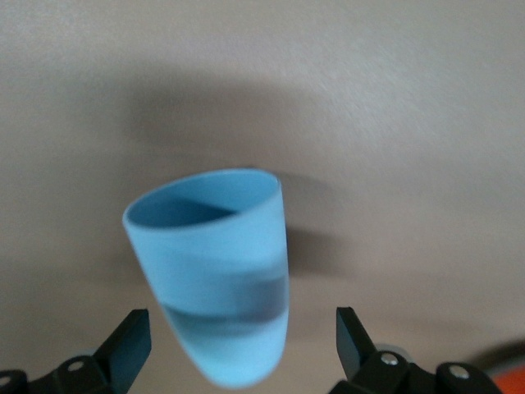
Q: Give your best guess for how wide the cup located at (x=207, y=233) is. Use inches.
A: 2.5in
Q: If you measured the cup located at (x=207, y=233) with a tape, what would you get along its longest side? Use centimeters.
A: 11.6cm
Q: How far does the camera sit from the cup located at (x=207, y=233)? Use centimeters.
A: 12.4cm
